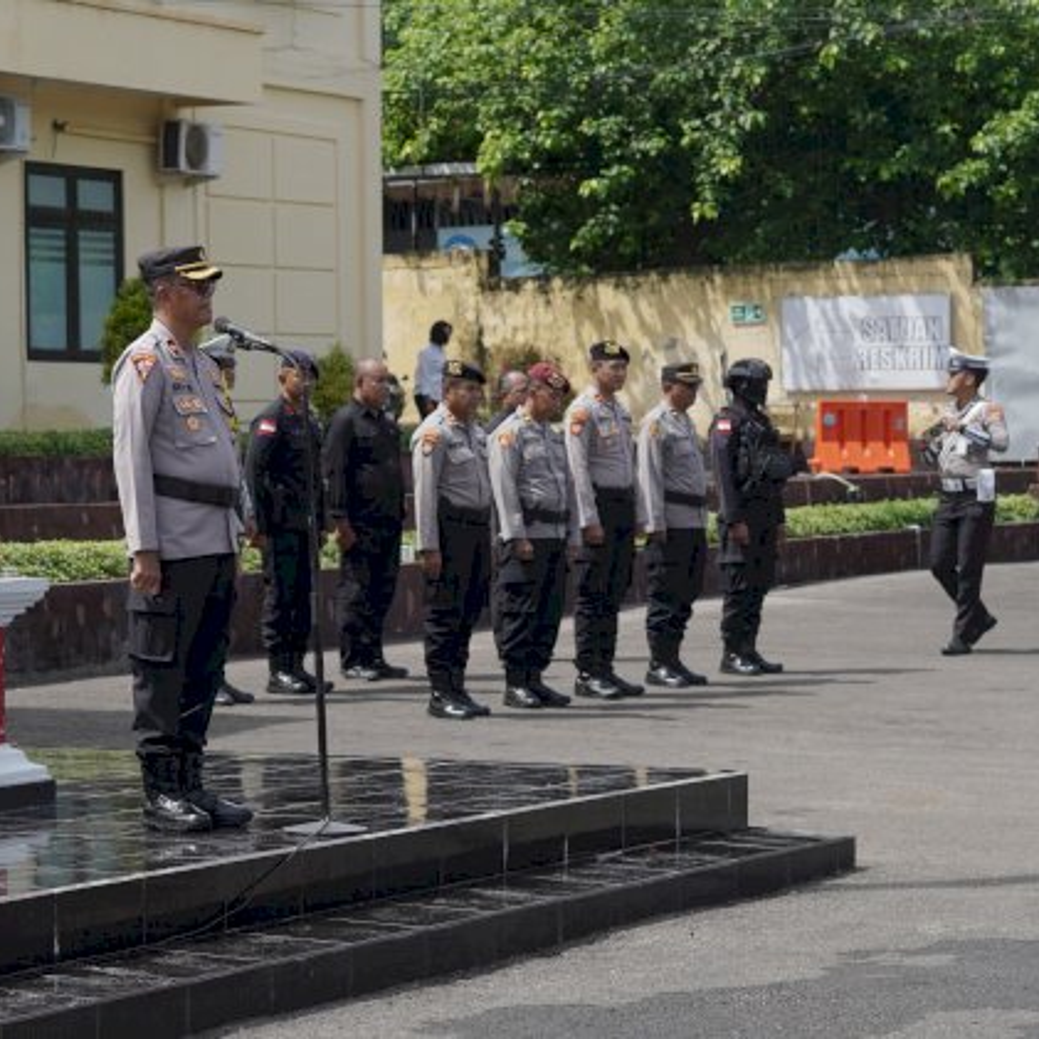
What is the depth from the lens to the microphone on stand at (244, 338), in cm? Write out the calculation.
Opposite edges: (214, 319), (282, 355)
Real size across the line of sight ≈ 24.1 cm
Size in pixels = sqrt((282 - 214)^2 + (355 - 319)^2) = 77 px
Focal length ≈ 3110 px
Depth = focal length * real size / size in pixels = 3110 * 24.1 / 77 = 973.4 cm
